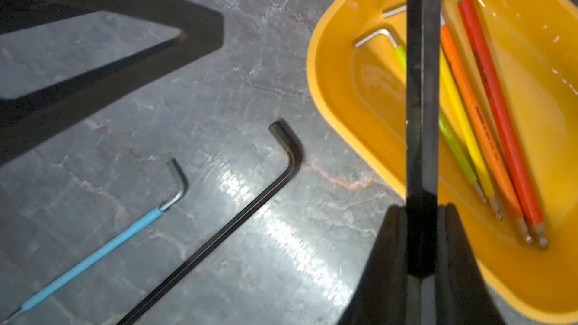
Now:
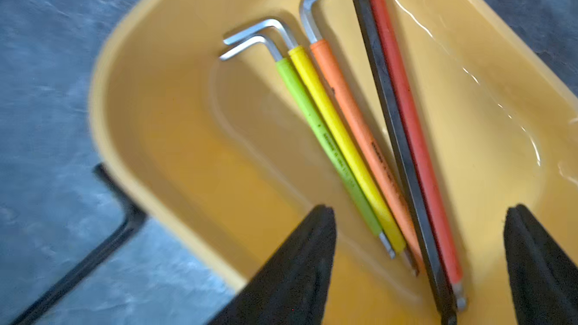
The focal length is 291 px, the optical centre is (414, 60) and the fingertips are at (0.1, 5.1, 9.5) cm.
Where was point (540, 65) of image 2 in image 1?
out of view
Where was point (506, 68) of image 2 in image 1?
[575, 49]
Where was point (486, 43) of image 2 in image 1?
[560, 31]
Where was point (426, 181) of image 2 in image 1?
[510, 144]
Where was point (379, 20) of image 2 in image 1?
[467, 16]
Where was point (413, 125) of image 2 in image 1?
[499, 95]
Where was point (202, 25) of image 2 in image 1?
[350, 23]
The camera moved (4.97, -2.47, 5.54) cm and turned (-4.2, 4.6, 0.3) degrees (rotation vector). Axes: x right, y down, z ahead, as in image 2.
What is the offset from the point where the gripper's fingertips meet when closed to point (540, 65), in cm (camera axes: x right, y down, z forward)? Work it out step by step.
Match in image 1: out of view, so can't triangulate
Estimated depth ~ 14.9 cm
Right of the camera = (x - centre x) * depth / focal length = (540 - 414) * 14.9 / 291 = 6.5 cm
Down from the camera = (y - centre y) * depth / focal length = (65 - 60) * 14.9 / 291 = 0.3 cm
Offset = (right, down, depth) - fingertips = (6.5, 0.3, 14.9) - (0.1, 5.1, 9.5) = (6.4, -4.8, 5.4) cm
Between the fingers? no
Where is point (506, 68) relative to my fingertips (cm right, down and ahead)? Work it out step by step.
Match in image 1: (575, 49)
Lens distortion: small
With the camera's turn undone = (575, 49) rotated by (4.2, -4.6, -0.3) degrees = (546, 28)
Shift in x = 546 - 506 = 40 px
Pixels from centre = 546 - 414 = 132 px
Depth = (focal length * move right - pixels from centre * move ahead) / shift = (291 * 4.97 - 132 * 5.54) / 40 = (1446.27 - 731.28) / 40 = 714.99 / 40 = 17.9 cm
Right of the camera = (x - centre x) * depth / focal length = (506 - 414) * 17.9 / 291 = 5.7 cm
Down from the camera = (y - centre y) * depth / focal length = (68 - 60) * 17.9 / 291 = 0.5 cm
Offset = (right, down, depth) - fingertips = (5.7, 0.5, 17.9) - (0.1, 5.1, 9.5) = (5.6, -4.6, 8.4) cm
Between the fingers? no
